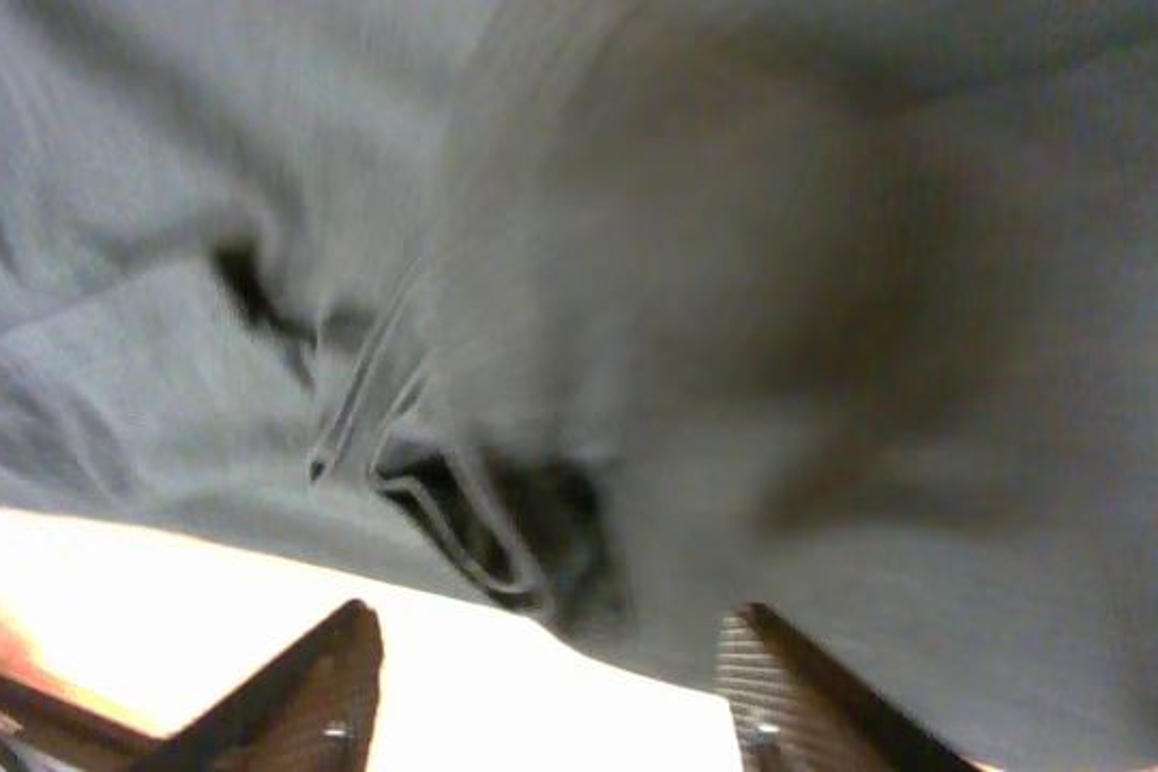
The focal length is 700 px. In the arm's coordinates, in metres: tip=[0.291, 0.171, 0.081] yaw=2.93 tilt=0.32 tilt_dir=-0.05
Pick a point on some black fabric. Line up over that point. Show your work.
Black fabric: pixel (627, 314)
Where the gripper would land: (663, 371)
Offset right in the picture ~ -0.009 m
Offset up in the picture ~ 0.013 m
Picture right, in the arm's axes = (cos(yaw), sin(yaw)) = (cos(2.93), sin(2.93)) = (-0.978, 0.210)
Picture up, in the arm's axes = (-sin(yaw), cos(yaw)) = (-0.210, -0.978)
Move = offset right * picture right + offset up * picture up = -0.009 * (-0.978, 0.210) + 0.013 * (-0.210, -0.978) = (0.006, -0.015) m
Goal = tip + move = (0.291, 0.171) + (0.006, -0.015) = (0.297, 0.156) m
Distance to move = sqrt(0.006**2 + (-0.015)**2) = 0.016 m
Already lined up (within 0.02 m)? 0.016 < 0.02, so yes
